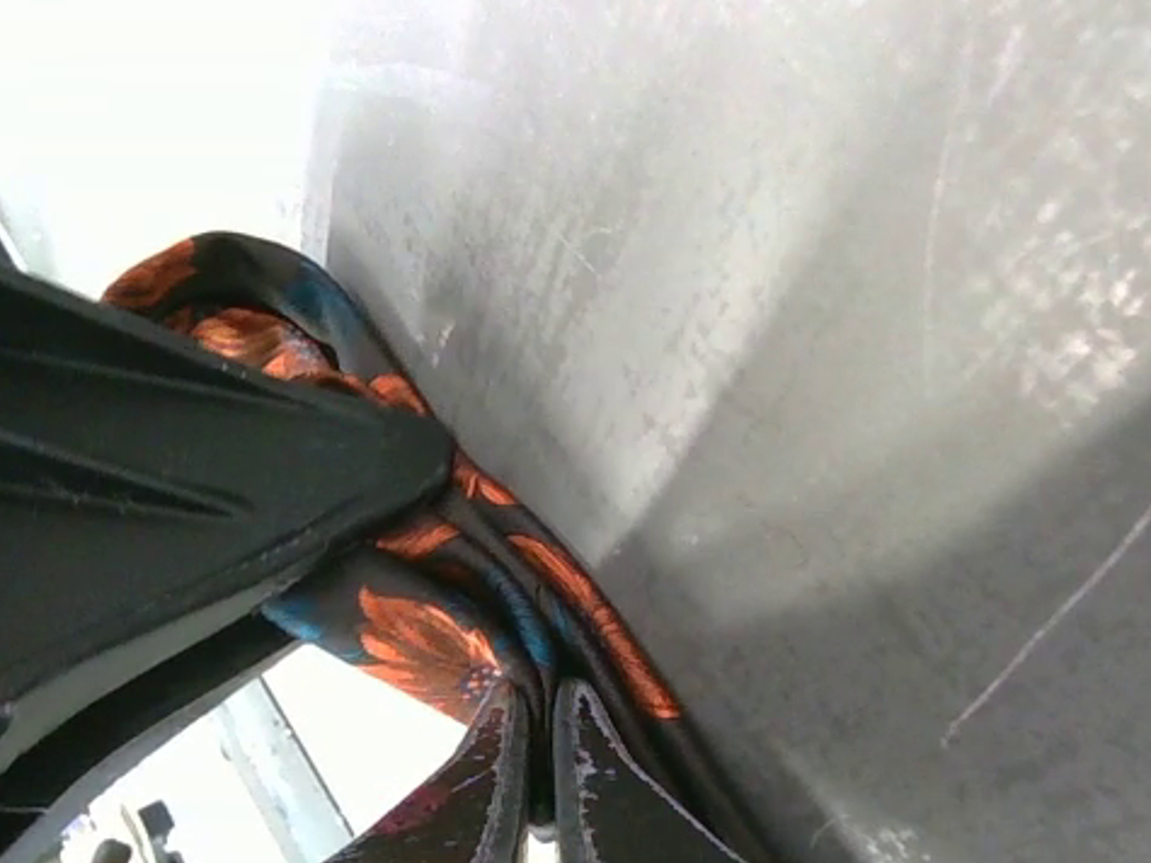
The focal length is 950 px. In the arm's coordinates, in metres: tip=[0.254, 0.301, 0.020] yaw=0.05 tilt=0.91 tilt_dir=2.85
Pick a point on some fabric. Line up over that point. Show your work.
Fabric: at (466, 599)
Going straight down, the gripper lands at: (586, 678)
Offset right in the picture ≈ -0.011 m
Offset up in the picture ≈ 0.016 m
Picture right, in the arm's axes = (cos(yaw), sin(yaw)) = (cos(0.05), sin(0.05)) = (0.999, 0.050)
Picture up, in the arm's axes = (-sin(yaw), cos(yaw)) = (-0.050, 0.999)
Move = offset right * picture right + offset up * picture up = -0.011 * (0.999, 0.050) + 0.016 * (-0.050, 0.999) = (-0.012, 0.015) m
New position = tip + move = (0.254, 0.301) + (-0.012, 0.015) = (0.242, 0.316) m
Distance to move = sqrt((-0.012)^2 + 0.015^2) = 0.019 m
Lined up before the move (within 0.02 m)? 0.019 < 0.02, so yes
